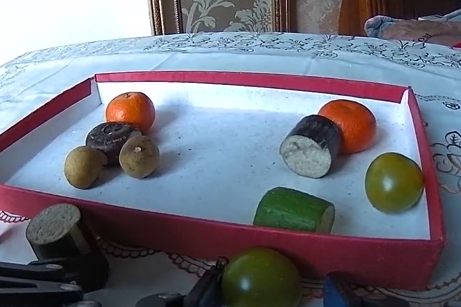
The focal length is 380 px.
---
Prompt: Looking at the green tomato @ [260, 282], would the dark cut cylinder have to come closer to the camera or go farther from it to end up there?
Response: closer

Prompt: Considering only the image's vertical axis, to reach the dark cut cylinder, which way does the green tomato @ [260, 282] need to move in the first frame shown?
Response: up

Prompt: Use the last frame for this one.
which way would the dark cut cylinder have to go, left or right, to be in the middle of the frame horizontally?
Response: left

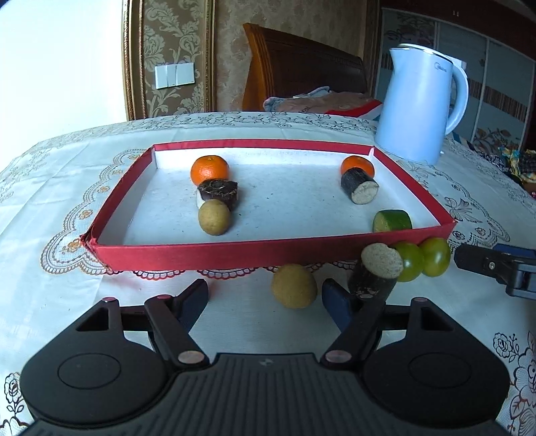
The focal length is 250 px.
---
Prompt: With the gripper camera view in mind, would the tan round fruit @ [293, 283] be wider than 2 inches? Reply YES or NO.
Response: NO

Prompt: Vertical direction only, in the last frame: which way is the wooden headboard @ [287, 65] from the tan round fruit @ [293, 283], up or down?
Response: up

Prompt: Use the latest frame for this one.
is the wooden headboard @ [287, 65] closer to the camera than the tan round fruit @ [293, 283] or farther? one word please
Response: farther

